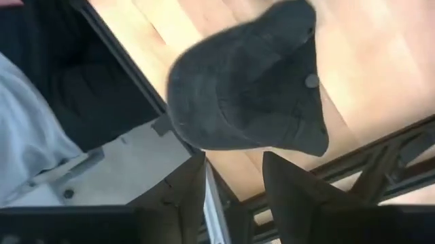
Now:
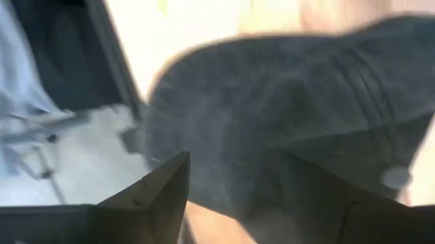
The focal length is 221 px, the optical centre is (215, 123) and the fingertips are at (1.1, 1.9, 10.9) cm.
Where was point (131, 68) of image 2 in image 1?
[150, 81]
